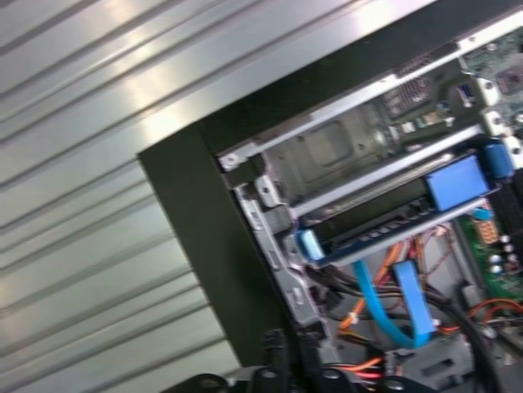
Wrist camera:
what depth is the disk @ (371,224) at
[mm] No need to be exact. 196 mm
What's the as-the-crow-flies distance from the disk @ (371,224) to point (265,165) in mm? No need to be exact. 67 mm
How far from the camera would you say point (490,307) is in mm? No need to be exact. 333 mm
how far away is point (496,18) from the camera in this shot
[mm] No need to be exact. 167 mm
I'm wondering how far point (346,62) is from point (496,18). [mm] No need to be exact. 71 mm
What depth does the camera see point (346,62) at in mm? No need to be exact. 171 mm
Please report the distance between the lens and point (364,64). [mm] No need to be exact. 171 mm
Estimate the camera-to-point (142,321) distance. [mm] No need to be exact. 372 mm
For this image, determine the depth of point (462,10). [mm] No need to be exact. 167 mm
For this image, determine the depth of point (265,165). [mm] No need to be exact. 186 mm
